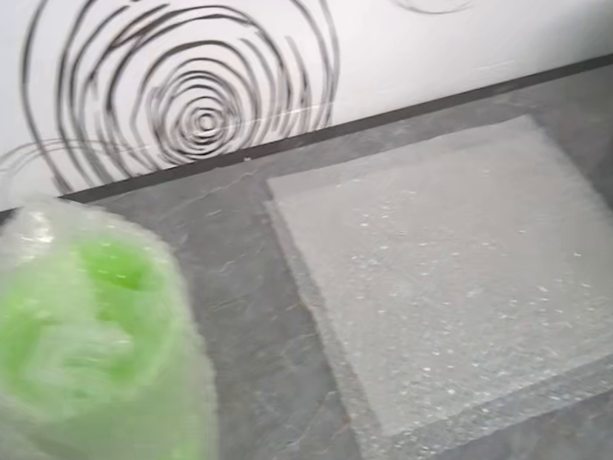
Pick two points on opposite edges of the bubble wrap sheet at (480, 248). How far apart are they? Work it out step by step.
True size ≈ 27.6 cm
Edge pixels: (440, 137), (541, 413)
Size in pixels = √((541 − 440)² + (413 − 137)²) = 294 px
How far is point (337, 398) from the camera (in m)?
0.38
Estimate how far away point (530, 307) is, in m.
0.41
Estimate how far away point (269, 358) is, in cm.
39.2
